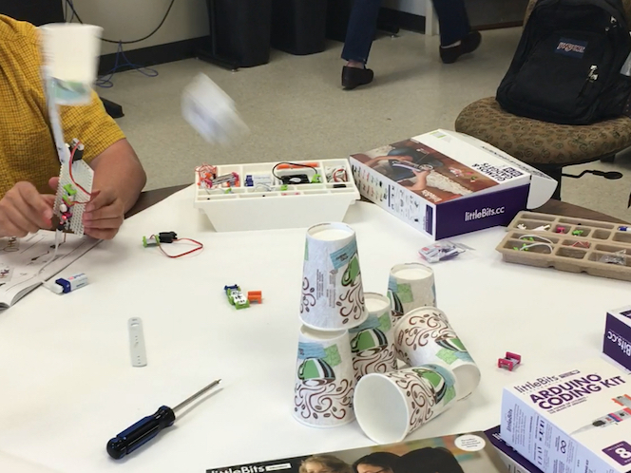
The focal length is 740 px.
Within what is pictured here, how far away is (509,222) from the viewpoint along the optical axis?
1.36m

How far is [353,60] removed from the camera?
3961 millimetres

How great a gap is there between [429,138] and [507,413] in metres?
0.87

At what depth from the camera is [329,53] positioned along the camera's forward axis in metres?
4.70

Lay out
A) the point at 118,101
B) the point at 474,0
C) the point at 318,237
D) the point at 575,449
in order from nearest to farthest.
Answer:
the point at 575,449, the point at 318,237, the point at 118,101, the point at 474,0

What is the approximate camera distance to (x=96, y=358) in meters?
1.03

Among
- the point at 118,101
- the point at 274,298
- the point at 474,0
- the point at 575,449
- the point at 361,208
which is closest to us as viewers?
the point at 575,449

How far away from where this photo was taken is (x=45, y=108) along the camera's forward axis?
5.06ft

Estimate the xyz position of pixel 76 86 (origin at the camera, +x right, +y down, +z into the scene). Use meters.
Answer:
(-0.37, -0.23, 1.15)

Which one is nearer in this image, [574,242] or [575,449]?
[575,449]

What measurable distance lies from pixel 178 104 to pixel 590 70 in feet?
7.60

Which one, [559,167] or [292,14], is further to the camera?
[292,14]

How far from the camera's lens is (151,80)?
4.30m

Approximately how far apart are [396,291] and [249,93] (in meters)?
3.18

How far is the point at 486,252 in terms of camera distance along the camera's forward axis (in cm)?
127

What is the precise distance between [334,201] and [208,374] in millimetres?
503

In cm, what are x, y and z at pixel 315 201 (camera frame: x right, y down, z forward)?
(0, -6, 138)

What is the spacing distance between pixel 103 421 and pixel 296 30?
3954 millimetres

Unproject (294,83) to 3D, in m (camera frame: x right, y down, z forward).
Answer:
(-0.12, -0.86, 4.18)

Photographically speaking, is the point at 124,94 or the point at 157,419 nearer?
the point at 157,419

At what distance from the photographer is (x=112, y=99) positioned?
13.1 ft

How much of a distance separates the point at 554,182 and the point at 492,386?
57 centimetres

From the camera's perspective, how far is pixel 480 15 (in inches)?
198
